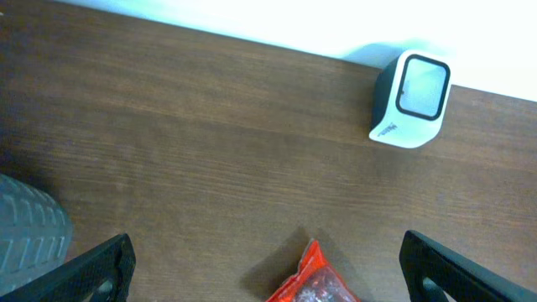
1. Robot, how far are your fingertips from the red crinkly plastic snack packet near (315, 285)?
The distance from the fingertips to the red crinkly plastic snack packet near (315, 285) is 27.3 cm.
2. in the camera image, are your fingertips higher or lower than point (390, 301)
In the camera image, the fingertips appear higher than point (390, 301).
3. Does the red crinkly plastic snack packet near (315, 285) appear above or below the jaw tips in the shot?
In the shot, the red crinkly plastic snack packet near (315, 285) is below the jaw tips.
